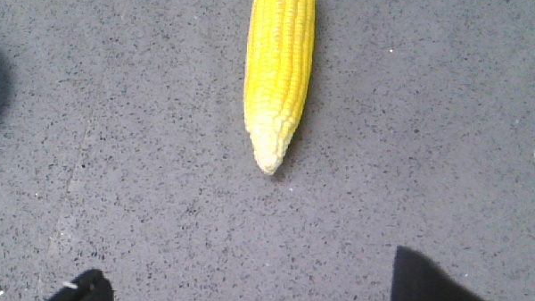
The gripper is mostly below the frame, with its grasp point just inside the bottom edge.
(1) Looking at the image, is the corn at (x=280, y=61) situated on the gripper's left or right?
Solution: Looks like right.
